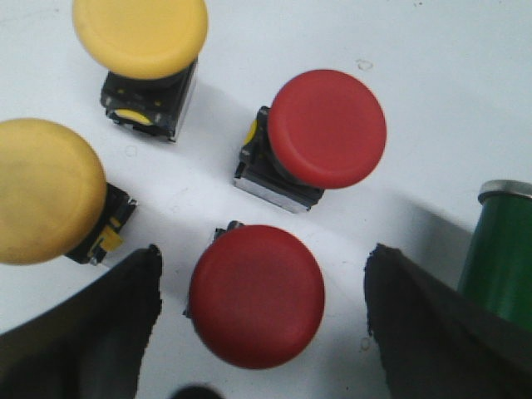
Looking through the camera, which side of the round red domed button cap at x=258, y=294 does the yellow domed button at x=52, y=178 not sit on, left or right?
right

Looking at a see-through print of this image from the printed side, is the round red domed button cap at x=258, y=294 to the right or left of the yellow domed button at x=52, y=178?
right

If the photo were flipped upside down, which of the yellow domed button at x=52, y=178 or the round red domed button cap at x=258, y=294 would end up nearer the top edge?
the round red domed button cap

